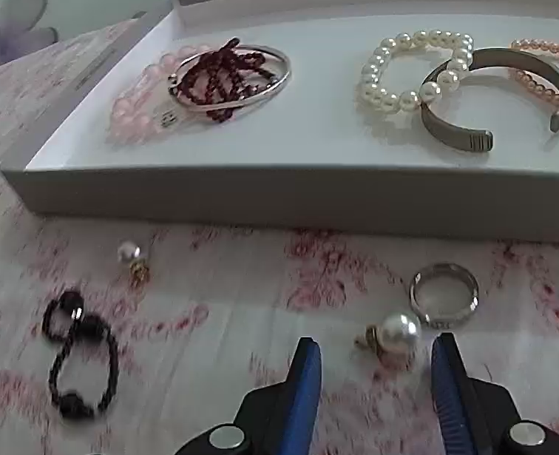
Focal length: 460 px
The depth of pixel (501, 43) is 0.21 metres.
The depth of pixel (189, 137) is 0.23 metres.
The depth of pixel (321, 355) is 0.13 metres.
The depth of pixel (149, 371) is 0.15 metres.
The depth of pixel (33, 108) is 0.35 metres.
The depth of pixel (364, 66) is 0.22 metres.
